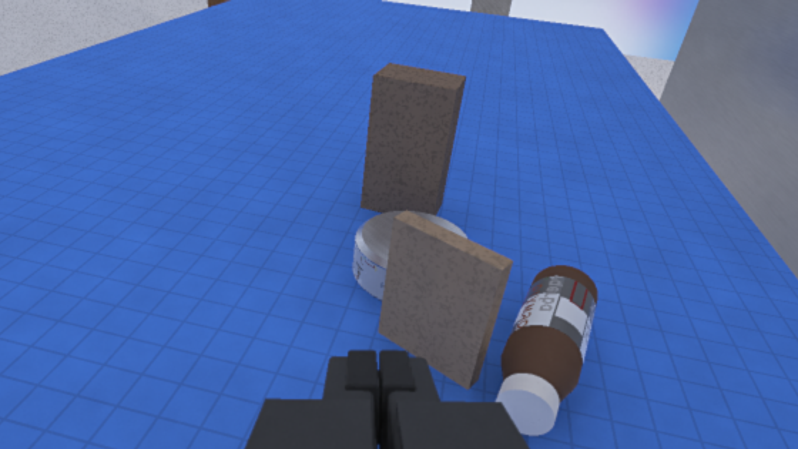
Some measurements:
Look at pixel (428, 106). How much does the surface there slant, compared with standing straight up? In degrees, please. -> 0
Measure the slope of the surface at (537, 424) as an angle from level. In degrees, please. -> 90
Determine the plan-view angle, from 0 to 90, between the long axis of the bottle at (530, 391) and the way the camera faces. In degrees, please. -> 20
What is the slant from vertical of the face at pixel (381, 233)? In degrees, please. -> 90
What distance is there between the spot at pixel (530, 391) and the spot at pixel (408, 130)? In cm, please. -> 24.1
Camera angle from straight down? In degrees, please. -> 60
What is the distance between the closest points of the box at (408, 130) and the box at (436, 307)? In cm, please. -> 14.2
